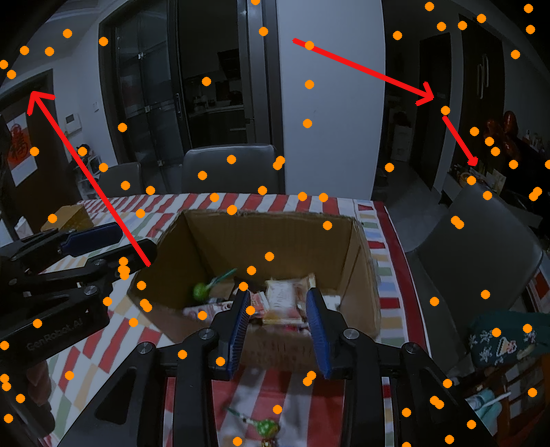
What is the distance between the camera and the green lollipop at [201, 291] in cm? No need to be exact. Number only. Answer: 31
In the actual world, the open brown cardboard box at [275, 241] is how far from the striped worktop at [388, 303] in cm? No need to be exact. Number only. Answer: 22
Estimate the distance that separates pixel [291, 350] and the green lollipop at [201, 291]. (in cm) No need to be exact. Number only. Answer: 20
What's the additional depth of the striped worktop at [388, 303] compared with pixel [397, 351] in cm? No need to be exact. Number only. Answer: 24
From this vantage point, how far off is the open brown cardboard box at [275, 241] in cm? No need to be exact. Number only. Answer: 28
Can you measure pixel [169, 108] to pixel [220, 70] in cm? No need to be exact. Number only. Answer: 217
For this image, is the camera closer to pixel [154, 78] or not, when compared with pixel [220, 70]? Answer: yes
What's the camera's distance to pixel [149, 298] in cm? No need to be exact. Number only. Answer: 20
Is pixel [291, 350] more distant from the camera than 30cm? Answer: no
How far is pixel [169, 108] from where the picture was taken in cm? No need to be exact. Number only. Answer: 124
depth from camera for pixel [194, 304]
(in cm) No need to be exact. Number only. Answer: 31
